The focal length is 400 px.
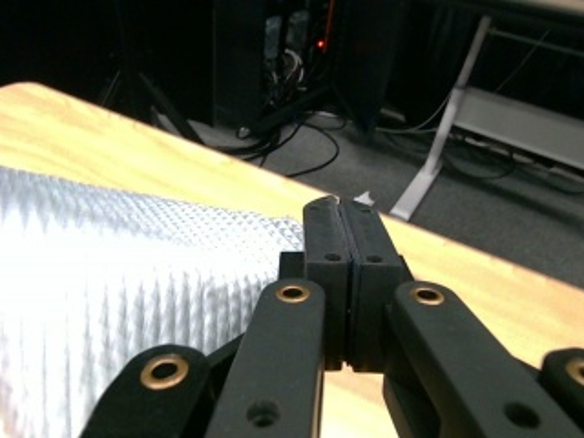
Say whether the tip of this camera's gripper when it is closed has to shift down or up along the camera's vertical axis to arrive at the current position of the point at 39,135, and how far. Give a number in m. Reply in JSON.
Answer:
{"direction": "up", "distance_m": 0.098}

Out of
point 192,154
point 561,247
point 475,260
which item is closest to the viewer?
point 475,260

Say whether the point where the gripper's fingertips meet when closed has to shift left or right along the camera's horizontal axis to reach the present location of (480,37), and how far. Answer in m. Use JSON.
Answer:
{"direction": "right", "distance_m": 0.581}

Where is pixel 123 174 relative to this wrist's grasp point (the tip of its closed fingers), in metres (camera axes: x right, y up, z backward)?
(-0.181, 0.051, -0.290)

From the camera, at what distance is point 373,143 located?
1765 millimetres

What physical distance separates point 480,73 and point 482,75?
0.010 metres

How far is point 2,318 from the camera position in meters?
0.089

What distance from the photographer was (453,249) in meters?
0.355

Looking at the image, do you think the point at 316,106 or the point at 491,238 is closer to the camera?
the point at 491,238

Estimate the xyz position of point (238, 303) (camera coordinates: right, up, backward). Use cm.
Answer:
(-1.3, -2.1, -9.8)

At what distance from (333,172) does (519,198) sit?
743mm

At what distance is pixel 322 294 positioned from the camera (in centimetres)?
7.1

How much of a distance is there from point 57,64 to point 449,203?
1384 mm

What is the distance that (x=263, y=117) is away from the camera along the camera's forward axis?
5.257ft

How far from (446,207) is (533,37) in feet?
2.130

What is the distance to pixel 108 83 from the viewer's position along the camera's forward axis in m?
1.359

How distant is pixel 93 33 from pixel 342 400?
139.8 cm

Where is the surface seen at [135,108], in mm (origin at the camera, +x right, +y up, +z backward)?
(-544, 386, -1399)

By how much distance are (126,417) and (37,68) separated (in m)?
1.397

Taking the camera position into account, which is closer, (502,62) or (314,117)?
(502,62)

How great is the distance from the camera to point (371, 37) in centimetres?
145.4

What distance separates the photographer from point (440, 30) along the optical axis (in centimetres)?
160.9

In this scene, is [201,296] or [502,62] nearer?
[201,296]

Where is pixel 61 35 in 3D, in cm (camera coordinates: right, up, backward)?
(-67.8, 54.1, -118.0)

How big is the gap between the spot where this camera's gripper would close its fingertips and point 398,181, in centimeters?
150.4

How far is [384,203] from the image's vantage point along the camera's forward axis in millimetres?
1433

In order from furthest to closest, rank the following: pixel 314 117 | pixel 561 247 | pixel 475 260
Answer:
pixel 314 117, pixel 561 247, pixel 475 260
